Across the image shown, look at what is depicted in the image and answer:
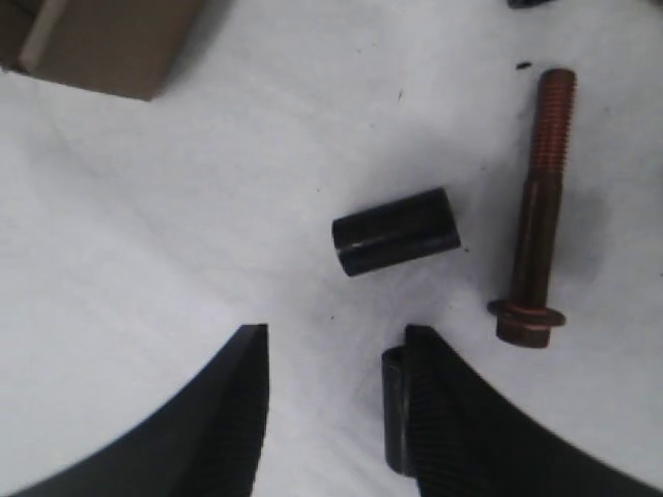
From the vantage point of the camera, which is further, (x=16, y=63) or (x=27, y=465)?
(x=27, y=465)

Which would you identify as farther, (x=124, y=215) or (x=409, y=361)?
(x=124, y=215)

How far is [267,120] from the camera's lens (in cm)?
16.0

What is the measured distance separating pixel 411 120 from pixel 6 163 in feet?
0.455

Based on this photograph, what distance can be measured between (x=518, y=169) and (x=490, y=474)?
0.103m

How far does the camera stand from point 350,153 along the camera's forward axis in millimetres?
157

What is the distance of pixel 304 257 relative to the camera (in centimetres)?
16.4

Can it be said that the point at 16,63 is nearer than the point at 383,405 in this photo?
Yes

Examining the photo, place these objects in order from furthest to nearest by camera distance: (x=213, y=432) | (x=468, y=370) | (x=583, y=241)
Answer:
(x=583, y=241) > (x=468, y=370) > (x=213, y=432)

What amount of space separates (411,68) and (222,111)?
0.060 m

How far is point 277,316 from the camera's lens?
0.555ft

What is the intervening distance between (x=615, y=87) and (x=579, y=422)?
0.324 ft

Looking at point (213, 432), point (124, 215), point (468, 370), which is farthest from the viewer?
point (124, 215)

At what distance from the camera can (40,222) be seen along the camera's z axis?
17.9cm

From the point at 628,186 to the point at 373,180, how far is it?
0.071 m

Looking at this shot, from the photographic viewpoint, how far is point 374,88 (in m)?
0.153

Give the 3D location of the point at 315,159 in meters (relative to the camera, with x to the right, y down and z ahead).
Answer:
(-0.005, -0.021, 0.159)

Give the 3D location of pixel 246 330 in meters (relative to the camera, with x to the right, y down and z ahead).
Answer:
(-0.019, 0.022, 0.110)

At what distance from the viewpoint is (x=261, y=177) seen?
163 millimetres

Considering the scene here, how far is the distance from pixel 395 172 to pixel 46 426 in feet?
0.532

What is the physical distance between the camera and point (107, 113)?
169 mm

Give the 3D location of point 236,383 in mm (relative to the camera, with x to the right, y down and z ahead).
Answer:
(-16, 27, 88)

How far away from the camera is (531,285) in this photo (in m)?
0.140
